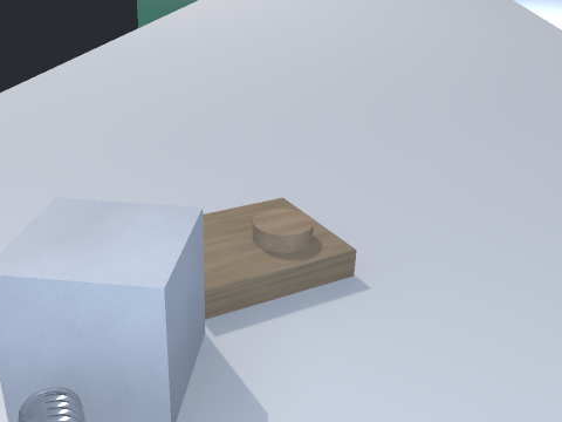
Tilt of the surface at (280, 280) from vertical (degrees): 0°
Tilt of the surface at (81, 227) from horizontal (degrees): 0°
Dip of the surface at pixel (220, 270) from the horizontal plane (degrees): 0°
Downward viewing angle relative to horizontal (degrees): 25°
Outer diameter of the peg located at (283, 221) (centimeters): 2.4 centimetres
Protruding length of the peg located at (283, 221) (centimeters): 0.7 centimetres
